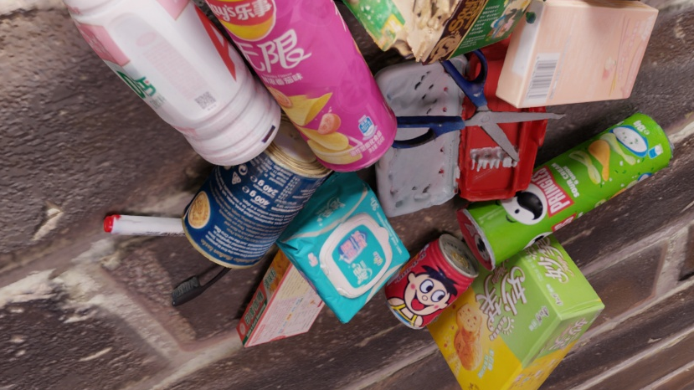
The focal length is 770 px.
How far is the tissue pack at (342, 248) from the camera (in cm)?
70.4
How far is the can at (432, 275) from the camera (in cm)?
85.4
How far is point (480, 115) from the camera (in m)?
0.62
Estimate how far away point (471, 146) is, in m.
0.67
